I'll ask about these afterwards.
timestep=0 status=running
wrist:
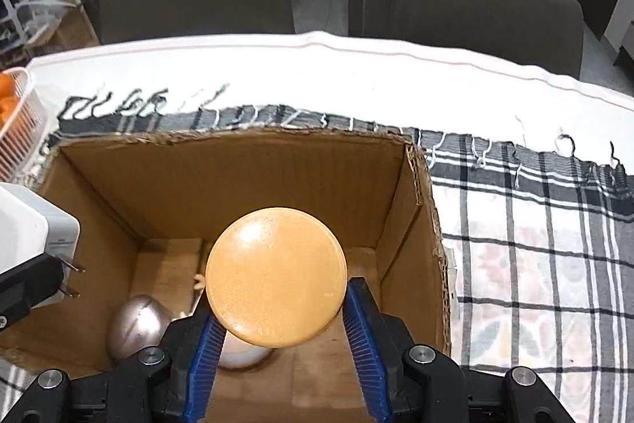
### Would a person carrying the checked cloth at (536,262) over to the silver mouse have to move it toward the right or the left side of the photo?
left

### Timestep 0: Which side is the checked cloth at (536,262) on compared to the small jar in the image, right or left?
right

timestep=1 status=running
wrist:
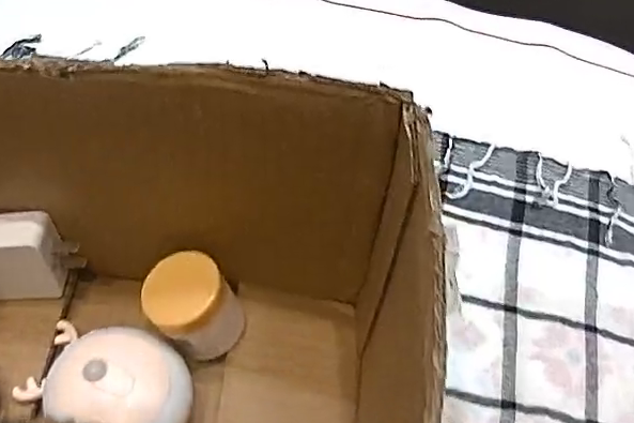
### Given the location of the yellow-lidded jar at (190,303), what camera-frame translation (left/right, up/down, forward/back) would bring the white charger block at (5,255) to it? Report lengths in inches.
right 3.8, down 0.9, back 0.6

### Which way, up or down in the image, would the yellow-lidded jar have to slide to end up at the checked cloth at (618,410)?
down

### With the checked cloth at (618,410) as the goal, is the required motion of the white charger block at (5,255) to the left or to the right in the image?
right

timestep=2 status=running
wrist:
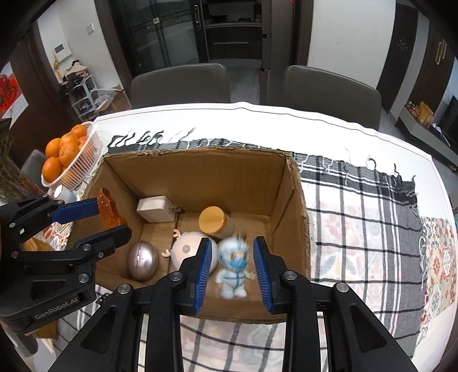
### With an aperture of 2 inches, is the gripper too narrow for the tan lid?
No.

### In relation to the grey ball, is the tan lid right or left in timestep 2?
right

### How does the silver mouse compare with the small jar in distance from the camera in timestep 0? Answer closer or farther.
farther

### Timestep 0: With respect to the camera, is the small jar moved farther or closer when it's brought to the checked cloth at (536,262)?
farther

